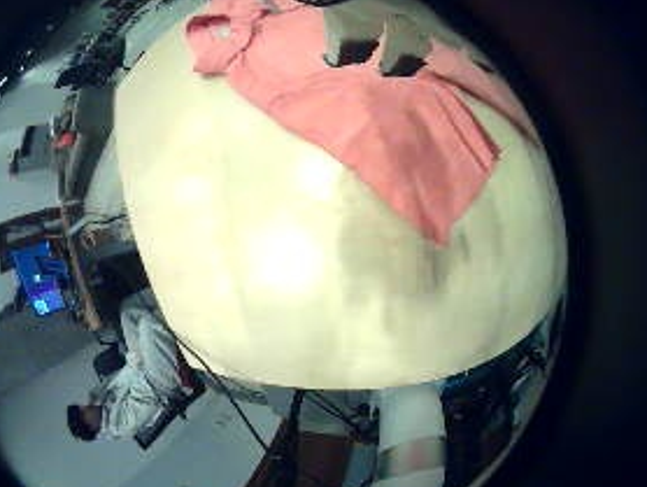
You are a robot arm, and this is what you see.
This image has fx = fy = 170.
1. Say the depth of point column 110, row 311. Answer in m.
0.70 metres
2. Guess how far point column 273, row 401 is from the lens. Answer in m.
0.42 metres
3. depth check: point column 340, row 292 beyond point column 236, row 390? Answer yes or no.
No
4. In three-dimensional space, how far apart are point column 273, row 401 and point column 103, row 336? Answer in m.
2.14 metres
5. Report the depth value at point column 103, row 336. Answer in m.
0.64 metres
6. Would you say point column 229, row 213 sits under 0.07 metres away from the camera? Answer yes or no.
No
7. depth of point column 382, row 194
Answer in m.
0.15 metres
